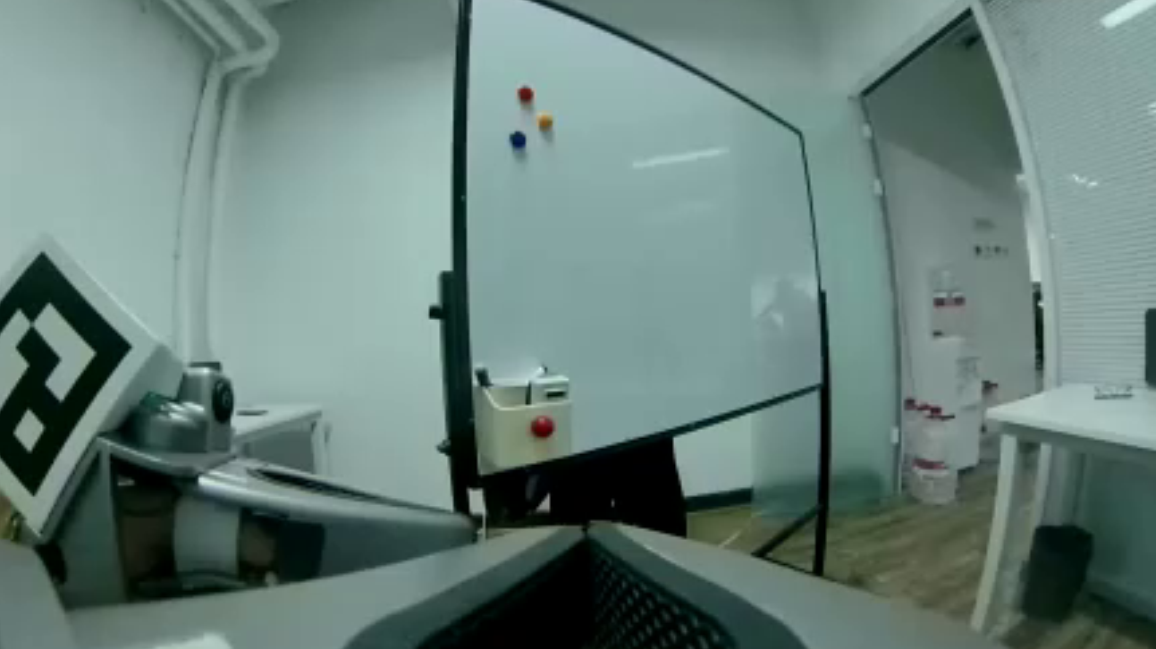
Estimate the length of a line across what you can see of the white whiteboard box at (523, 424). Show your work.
Actual size: about 11.9 cm
Edges: (523, 384), (523, 467)
Size in pixels = 467 - 384 = 83 px
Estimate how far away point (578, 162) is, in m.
0.71
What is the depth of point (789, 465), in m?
2.00
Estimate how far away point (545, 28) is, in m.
0.68
